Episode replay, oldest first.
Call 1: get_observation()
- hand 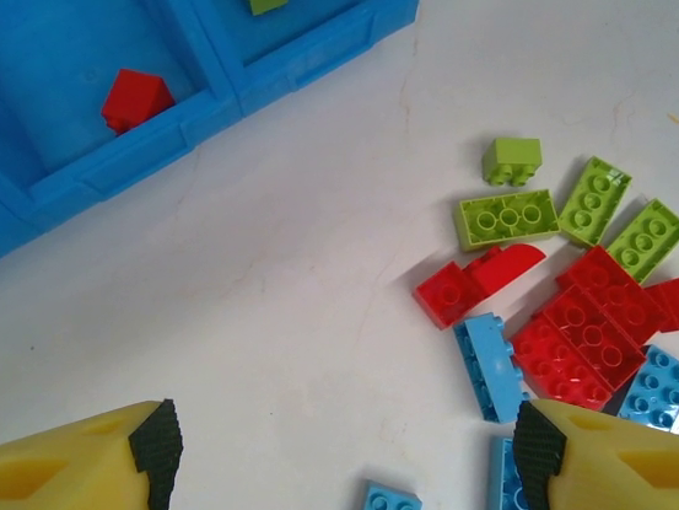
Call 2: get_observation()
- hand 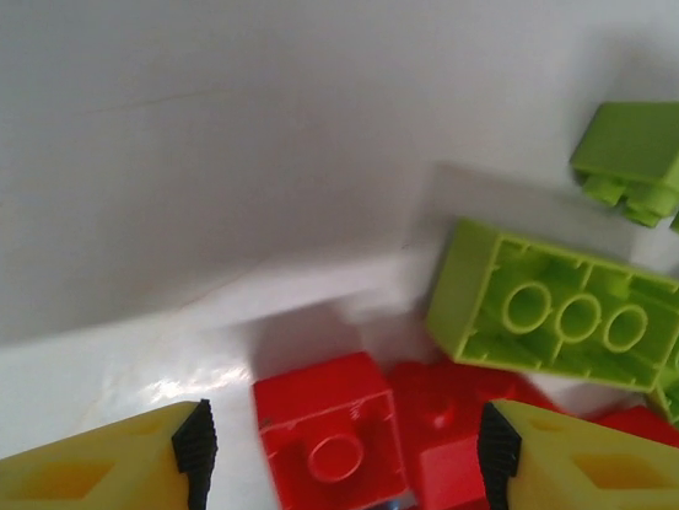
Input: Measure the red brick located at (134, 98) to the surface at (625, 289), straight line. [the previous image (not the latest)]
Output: 35.5 cm
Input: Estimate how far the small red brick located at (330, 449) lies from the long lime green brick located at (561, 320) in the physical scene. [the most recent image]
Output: 6.7 cm
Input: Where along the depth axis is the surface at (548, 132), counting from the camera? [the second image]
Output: 12.8 cm
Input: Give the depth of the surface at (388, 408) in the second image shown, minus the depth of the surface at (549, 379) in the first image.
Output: -18.7 cm
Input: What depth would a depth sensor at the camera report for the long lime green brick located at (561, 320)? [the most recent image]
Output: 12.6 cm
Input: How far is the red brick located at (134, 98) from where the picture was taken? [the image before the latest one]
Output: 32.9 cm
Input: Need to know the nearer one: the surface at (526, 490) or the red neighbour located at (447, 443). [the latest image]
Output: the surface at (526, 490)
